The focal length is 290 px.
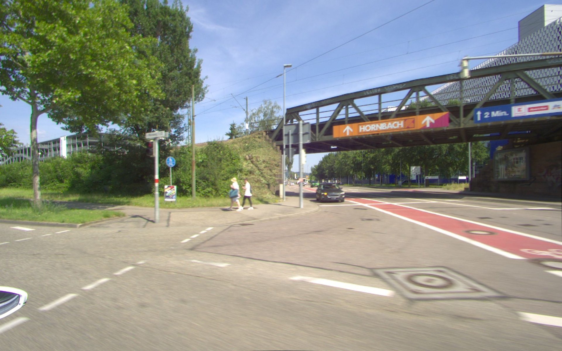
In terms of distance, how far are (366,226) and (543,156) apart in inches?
947

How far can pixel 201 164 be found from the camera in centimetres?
2444

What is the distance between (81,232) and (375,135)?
21293 mm

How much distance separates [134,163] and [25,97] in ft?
36.2

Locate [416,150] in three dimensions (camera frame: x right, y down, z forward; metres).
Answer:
(23.00, -4.95, 49.07)

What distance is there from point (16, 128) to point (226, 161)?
63.9 ft

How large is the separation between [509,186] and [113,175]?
1569 inches

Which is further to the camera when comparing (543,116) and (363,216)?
(543,116)

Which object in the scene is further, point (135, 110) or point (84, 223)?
point (135, 110)

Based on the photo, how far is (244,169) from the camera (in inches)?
933

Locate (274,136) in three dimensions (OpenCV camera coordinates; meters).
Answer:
(-0.69, -4.47, 29.92)

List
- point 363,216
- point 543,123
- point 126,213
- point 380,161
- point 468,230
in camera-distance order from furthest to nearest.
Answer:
point 380,161, point 543,123, point 126,213, point 363,216, point 468,230

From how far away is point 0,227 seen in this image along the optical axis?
9.78 metres

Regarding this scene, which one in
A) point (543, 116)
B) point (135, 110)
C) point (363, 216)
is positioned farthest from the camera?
point (543, 116)

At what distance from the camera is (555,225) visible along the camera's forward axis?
30.9ft

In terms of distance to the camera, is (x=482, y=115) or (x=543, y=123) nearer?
(x=482, y=115)

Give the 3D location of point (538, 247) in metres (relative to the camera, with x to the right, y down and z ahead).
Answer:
(5.77, 1.43, 6.44)

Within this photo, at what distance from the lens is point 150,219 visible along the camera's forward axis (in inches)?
463

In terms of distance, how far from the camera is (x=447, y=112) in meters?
20.9

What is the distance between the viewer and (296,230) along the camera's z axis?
29.4ft

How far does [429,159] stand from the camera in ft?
165

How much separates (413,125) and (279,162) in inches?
454

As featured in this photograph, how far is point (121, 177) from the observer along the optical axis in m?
30.6
